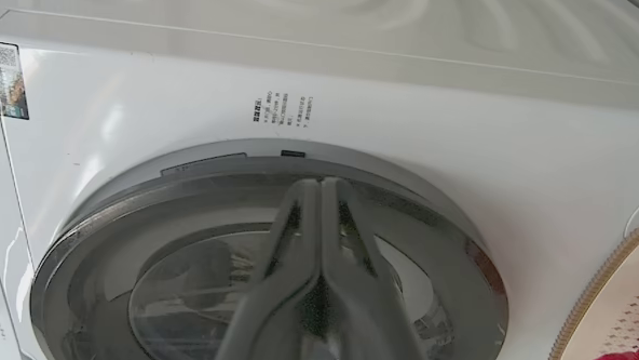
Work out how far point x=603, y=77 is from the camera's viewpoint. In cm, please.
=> About 50.0 cm
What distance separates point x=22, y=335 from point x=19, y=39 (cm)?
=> About 38.0 cm
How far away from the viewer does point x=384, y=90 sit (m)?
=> About 0.437 m
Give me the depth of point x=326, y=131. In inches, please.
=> About 18.0 in
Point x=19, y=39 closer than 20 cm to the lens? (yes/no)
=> No
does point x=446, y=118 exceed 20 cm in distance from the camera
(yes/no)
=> Yes
